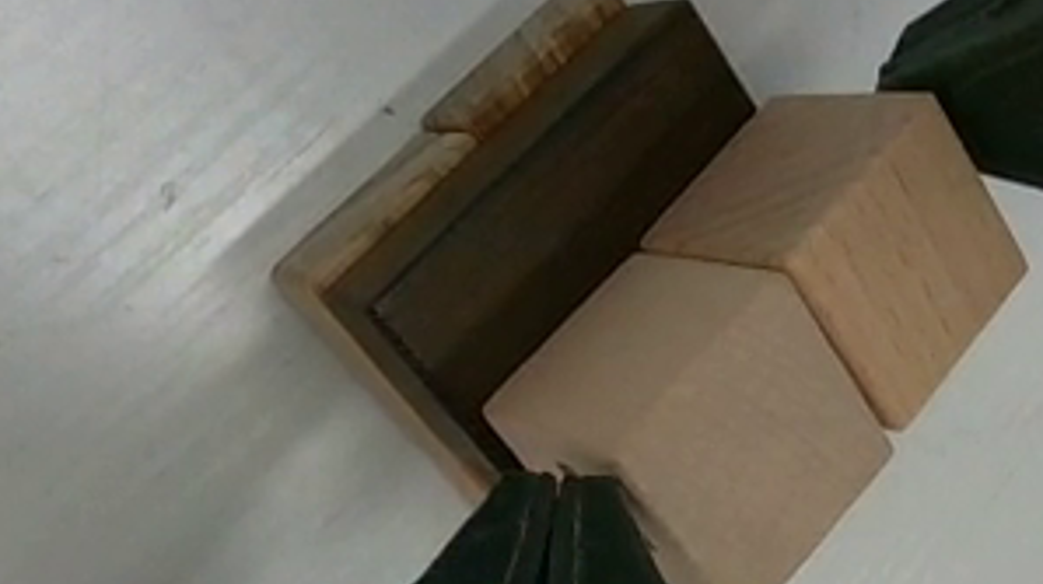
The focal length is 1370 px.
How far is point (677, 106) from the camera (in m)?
0.19
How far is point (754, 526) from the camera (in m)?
0.17
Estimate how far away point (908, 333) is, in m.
0.18
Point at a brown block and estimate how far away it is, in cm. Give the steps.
Pixel: (859, 197)
Opposite edges: (738, 134), (985, 324)
Apparent span = √((985 − 738)² + (324 − 134)²) = 312 px
True span ≈ 4.3 cm
Distance = focal length × true span / apparent span = 1370 × 4.3 / 312 = 18.9 cm
